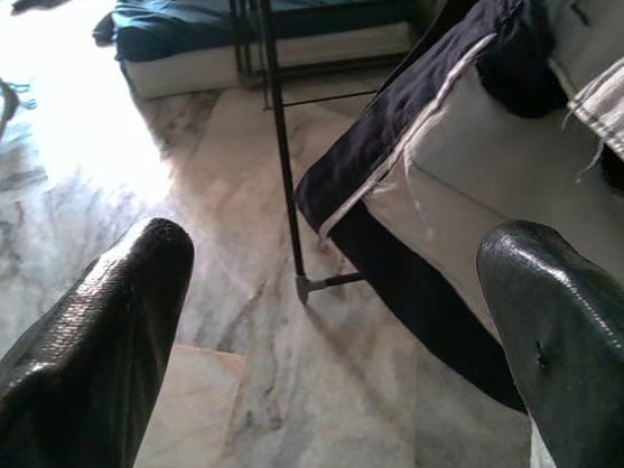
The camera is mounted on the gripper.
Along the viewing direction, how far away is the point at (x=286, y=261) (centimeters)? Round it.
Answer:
94 cm.
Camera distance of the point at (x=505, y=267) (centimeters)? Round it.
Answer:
9 cm from the camera.
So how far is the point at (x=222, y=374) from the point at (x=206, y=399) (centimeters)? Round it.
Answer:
Around 5 cm, point to point.
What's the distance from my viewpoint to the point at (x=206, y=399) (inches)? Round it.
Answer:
Close to 30 in.
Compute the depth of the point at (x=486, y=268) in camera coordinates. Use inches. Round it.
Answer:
Estimated at 4 in.
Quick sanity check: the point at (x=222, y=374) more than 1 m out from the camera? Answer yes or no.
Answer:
no
